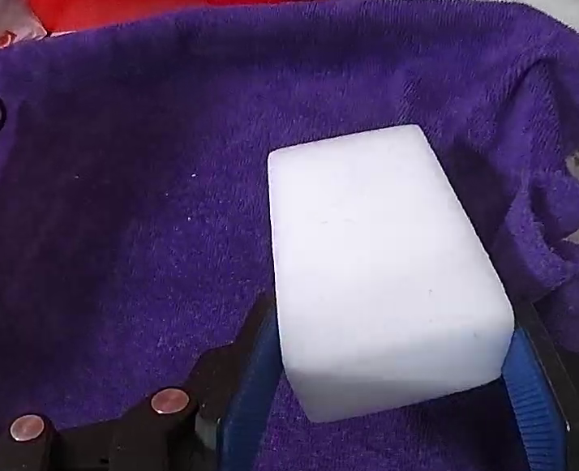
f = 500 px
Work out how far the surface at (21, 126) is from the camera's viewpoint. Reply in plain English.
The image puts the surface at (21, 126) at a depth of 25.5 cm.
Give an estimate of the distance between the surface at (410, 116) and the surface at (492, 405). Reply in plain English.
The segment joining the surface at (410, 116) and the surface at (492, 405) has a length of 10.9 cm.
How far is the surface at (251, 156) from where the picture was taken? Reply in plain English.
From the lens, the surface at (251, 156) is about 20.0 cm away.
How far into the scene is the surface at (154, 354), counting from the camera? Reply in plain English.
The depth of the surface at (154, 354) is 17.5 cm.
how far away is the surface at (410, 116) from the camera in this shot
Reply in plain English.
The surface at (410, 116) is at a depth of 18.1 cm.
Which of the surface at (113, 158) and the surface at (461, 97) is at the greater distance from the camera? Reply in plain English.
Given the surface at (113, 158) and the surface at (461, 97), the farther one from the lens is the surface at (113, 158).
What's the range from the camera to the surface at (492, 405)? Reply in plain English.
From the viewpoint of this photo, the surface at (492, 405) is 13.3 cm away.
